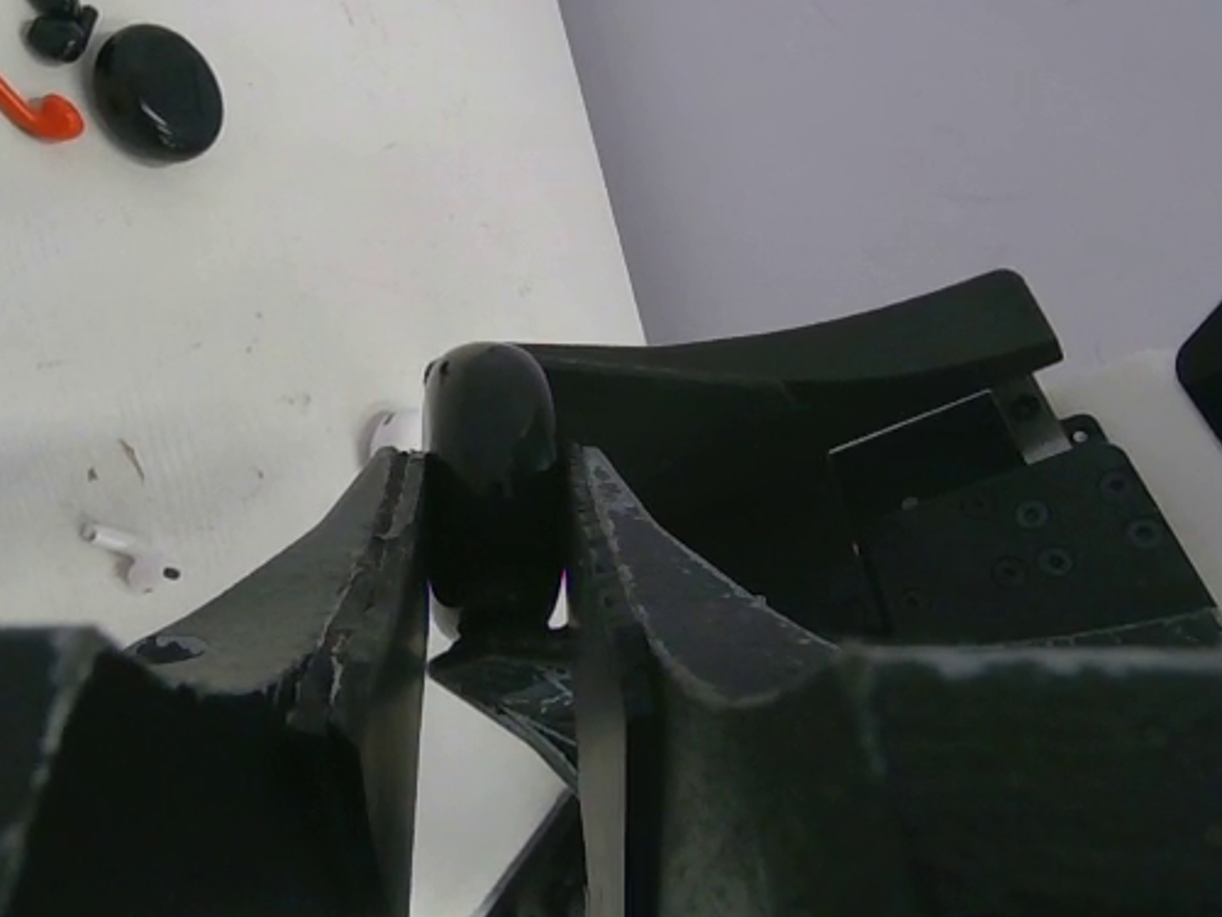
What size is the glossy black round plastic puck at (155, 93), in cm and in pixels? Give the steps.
True span: about 4.8 cm
Opposite edges: (105, 43), (208, 146)
Span in pixels = sqrt((208 - 105)^2 + (146 - 43)^2) = 146 px
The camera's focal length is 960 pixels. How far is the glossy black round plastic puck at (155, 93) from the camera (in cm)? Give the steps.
Distance = focal length * true span / span in pixels = 960 * 4.8 / 146 = 31.6 cm
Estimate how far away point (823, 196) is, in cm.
70.7
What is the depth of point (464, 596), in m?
0.138
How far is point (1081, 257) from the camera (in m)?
0.639
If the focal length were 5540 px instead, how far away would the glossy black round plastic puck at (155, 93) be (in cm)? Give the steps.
Distance = focal length * true span / span in pixels = 5540 * 4.8 / 146 = 182.1 cm
